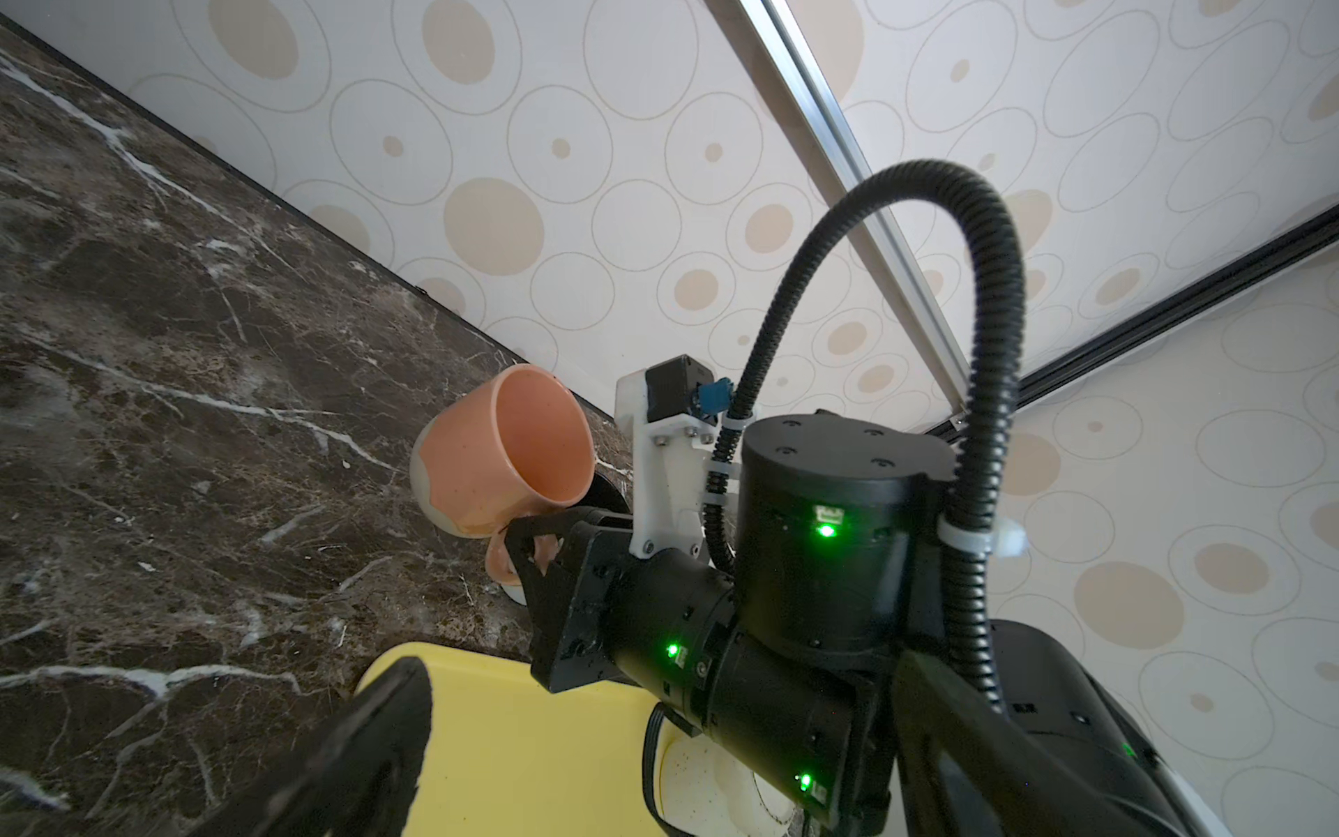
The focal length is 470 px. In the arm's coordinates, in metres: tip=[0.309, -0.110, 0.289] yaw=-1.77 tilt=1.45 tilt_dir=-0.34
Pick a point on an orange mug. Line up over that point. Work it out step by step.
Orange mug: at (485, 469)
Going straight down, the gripper lands: below the picture
Error right in the picture ≈ -0.003 m
Error up in the picture ≈ 0.152 m
Picture right, in the arm's axes = (cos(yaw), sin(yaw)) = (cos(-1.77), sin(-1.77)) = (-0.198, -0.980)
Picture up, in the arm's axes = (-sin(yaw), cos(yaw)) = (0.980, -0.198)
Move = error right * picture right + error up * picture up = -0.003 * (-0.198, -0.980) + 0.152 * (0.980, -0.198) = (0.150, -0.027) m
Goal = tip + move = (0.309, -0.110) + (0.150, -0.027) = (0.459, -0.137) m
Length of the move = sqrt(0.150^2 + (-0.027)^2) = 0.152 m
Lined up before the move (within 0.02 m)? 0.152 >= 0.02, so no
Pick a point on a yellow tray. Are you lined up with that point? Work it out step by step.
Yellow tray: at (532, 759)
Going straight down, the gripper lands: below the picture
Error right in the picture ≈ 0.164 m
Error up in the picture ≈ 0.093 m
Picture right, in the arm's axes = (cos(yaw), sin(yaw)) = (cos(-1.77), sin(-1.77)) = (-0.198, -0.980)
Picture up, in the arm's axes = (-sin(yaw), cos(yaw)) = (0.980, -0.198)
Move = error right * picture right + error up * picture up = 0.164 * (-0.198, -0.980) + 0.093 * (0.980, -0.198) = (0.059, -0.179) m
Goal = tip + move = (0.309, -0.110) + (0.059, -0.179) = (0.368, -0.289) m
Length of the move = sqrt(0.059^2 + (-0.179)^2) = 0.188 m
Lined up (within 0.02 m)? 0.188 >= 0.02, so no
